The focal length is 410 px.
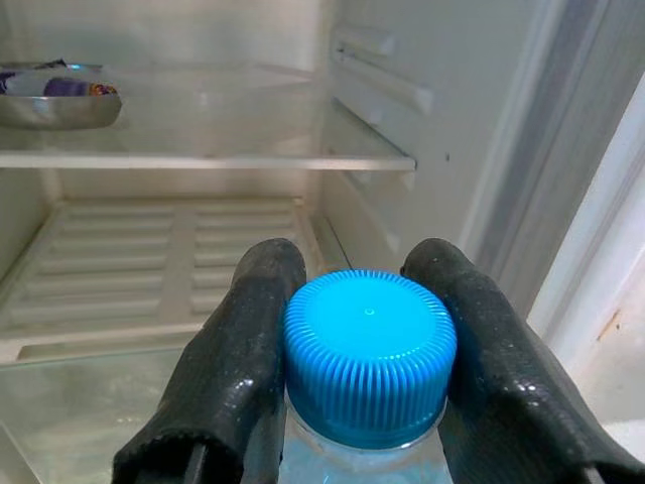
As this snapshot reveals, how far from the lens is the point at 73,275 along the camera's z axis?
0.403 m

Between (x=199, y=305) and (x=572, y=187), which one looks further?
(x=199, y=305)

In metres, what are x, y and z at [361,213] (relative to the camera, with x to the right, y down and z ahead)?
(0.042, -0.027, 0.457)

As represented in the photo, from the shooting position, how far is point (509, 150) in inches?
9.27

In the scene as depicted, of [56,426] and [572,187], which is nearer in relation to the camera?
[572,187]

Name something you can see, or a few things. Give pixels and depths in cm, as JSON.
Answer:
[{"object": "blue cap", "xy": [368, 353], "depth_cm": 6.3}]

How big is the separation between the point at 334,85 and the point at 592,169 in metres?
0.380

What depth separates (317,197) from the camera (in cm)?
60.9

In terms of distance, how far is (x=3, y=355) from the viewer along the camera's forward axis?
1.057ft

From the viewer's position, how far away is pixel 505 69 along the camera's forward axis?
0.233 meters

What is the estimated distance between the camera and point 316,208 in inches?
23.40

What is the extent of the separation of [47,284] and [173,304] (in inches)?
4.95

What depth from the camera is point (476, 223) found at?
0.267 meters

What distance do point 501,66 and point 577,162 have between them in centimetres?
7.8

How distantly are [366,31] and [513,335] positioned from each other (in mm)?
421

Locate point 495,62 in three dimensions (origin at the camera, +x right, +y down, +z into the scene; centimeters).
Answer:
(10.1, -10.3, 23.9)

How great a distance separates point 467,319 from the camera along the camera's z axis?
70mm
